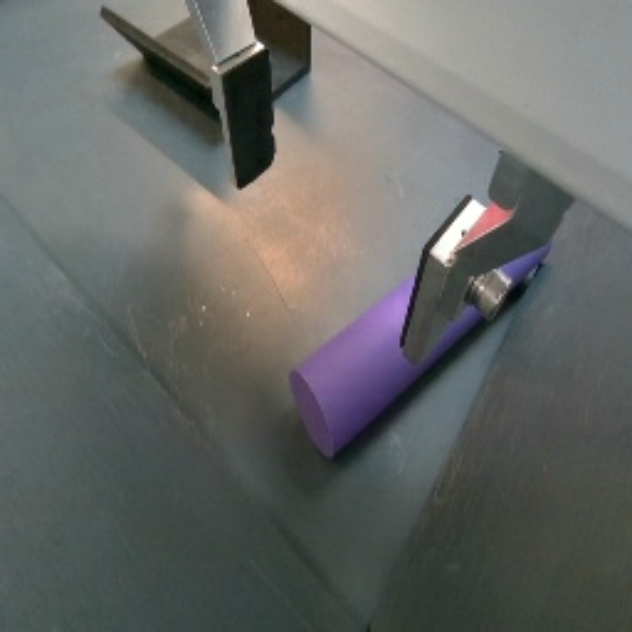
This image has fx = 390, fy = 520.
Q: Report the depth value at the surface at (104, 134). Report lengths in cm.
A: 27.4 centimeters
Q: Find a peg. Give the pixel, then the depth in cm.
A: (366, 376), 15.7 centimeters
